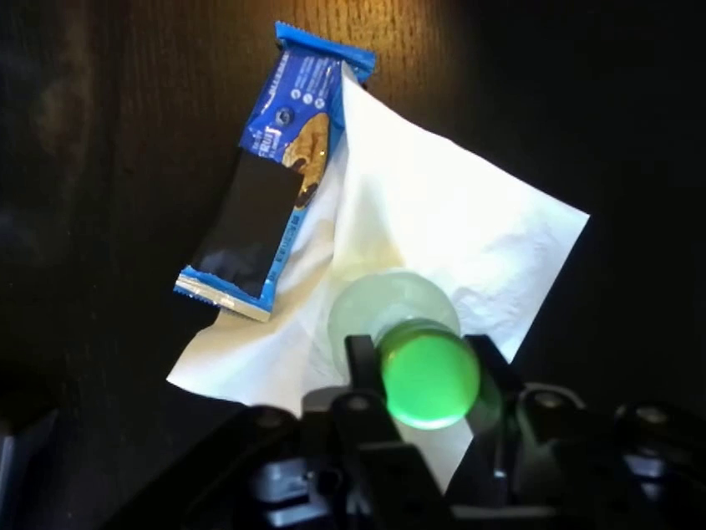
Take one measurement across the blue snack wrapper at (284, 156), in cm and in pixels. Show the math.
Actual size ≈ 13.5 cm
Endpoints: (225, 309), (329, 41)
Size in the image = √((329 - 225)² + (309 - 41)²) = 287 px
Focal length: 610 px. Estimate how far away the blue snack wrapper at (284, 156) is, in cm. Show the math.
Depth = focal length · actual size / size in the image = 610 · 13.5 / 287 = 28.7 cm
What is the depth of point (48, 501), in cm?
33.0
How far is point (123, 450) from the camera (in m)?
0.326
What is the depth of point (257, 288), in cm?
30.4
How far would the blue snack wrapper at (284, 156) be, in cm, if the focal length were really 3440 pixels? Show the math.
Depth = focal length · actual size / size in the image = 3440 · 13.5 / 287 = 161.8 cm
